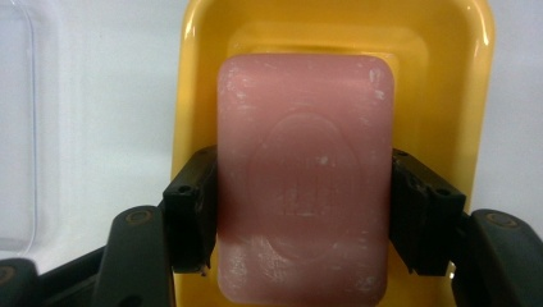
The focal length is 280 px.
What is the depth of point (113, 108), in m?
0.130
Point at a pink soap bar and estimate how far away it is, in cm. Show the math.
Position in the image: (304, 106)
Edge pixels: (219, 179), (389, 179)
Span in pixels = 389 - 219 = 170 px
Actual span ≈ 4.4 cm
Distance from the camera = focal length * actual span / span in pixels = 280 * 4.4 / 170 = 7.2 cm
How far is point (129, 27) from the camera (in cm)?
12.6
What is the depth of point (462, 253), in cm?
6.3
